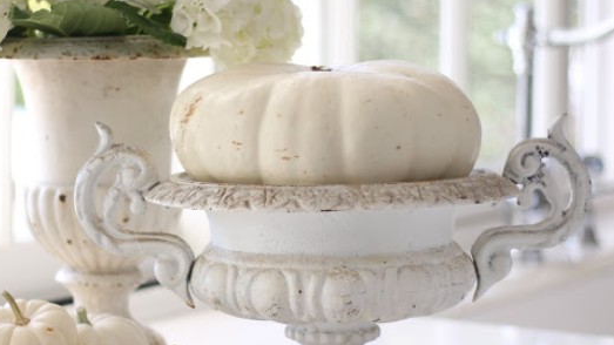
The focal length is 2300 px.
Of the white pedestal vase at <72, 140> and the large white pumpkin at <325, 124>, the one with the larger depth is the white pedestal vase.
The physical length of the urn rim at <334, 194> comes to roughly 0.28 metres.
